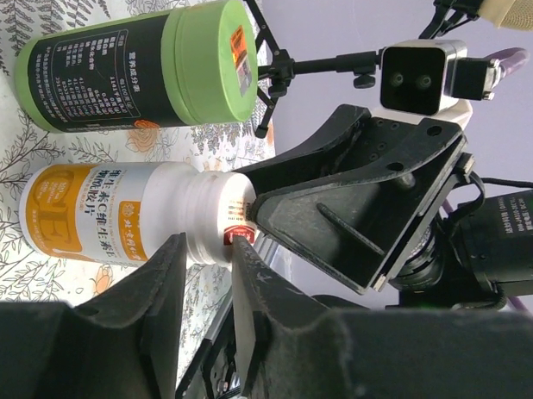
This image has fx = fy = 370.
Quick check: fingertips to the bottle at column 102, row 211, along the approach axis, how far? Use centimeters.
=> 1.6 centimeters.
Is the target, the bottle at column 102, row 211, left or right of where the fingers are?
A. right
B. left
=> B
